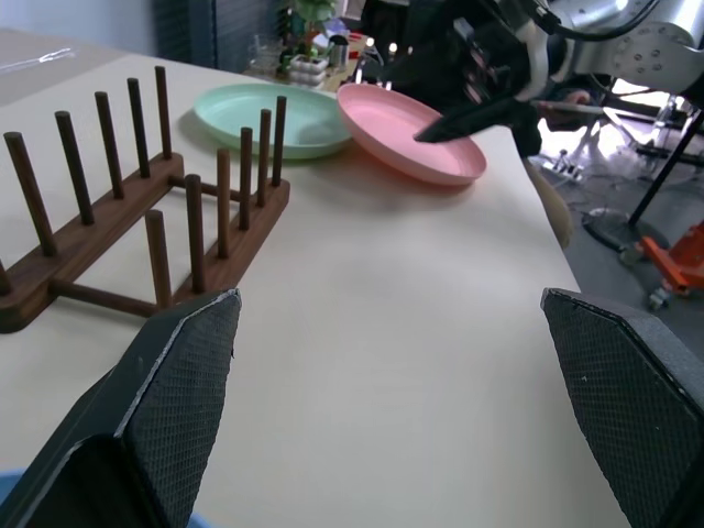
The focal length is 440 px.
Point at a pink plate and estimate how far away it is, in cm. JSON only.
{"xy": [382, 118], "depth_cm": 56.1}
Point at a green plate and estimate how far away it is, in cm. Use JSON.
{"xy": [316, 132], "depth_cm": 51.2}
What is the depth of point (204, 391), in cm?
8.0
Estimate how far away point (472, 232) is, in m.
0.41
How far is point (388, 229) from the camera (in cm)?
38.9
